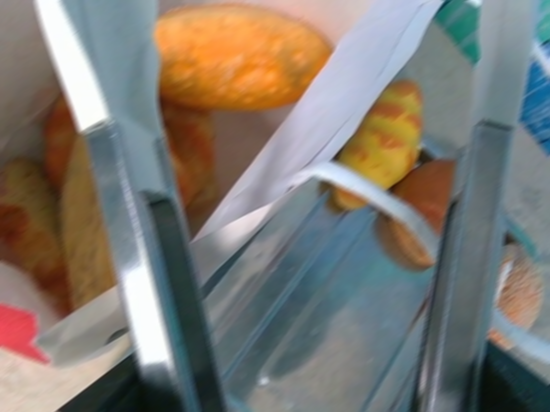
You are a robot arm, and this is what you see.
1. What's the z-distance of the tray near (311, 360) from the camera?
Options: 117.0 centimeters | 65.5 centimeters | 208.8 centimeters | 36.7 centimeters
36.7 centimeters
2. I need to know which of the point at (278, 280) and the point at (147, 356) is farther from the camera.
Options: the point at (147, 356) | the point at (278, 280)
the point at (278, 280)
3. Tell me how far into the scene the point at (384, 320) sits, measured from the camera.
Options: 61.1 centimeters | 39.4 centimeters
39.4 centimeters
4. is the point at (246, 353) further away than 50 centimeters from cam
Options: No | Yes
No
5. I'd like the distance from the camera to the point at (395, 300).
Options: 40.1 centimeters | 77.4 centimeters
40.1 centimeters
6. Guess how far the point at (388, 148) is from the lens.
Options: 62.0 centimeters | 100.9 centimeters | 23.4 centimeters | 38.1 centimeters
38.1 centimeters
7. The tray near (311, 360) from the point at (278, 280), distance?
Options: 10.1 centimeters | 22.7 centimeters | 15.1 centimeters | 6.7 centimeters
6.7 centimeters
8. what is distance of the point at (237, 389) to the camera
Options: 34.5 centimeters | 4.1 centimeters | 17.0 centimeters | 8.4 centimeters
34.5 centimeters
